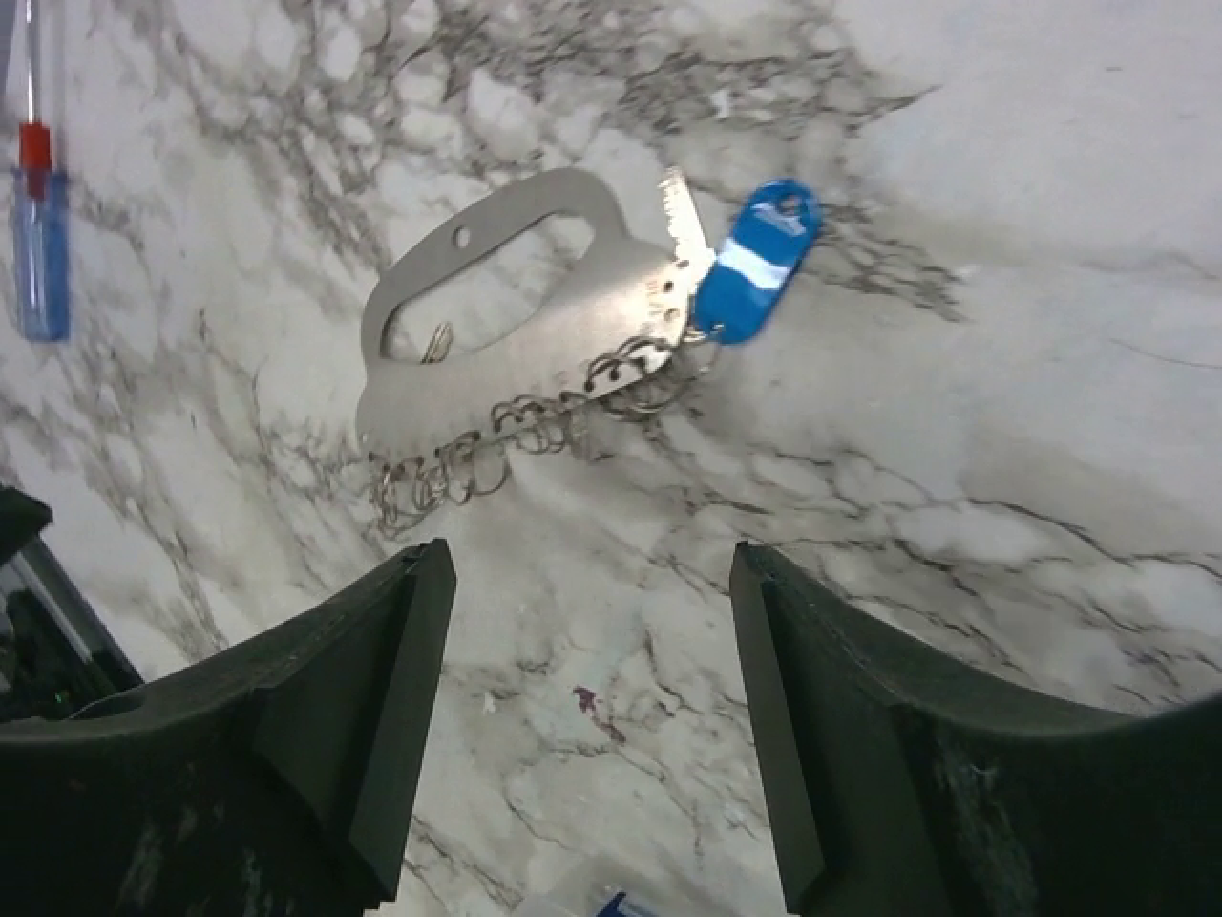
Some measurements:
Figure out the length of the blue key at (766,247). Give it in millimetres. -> 48 millimetres.
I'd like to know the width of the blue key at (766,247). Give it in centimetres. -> 2.2 centimetres.
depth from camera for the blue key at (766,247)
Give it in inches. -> 8.3 inches.
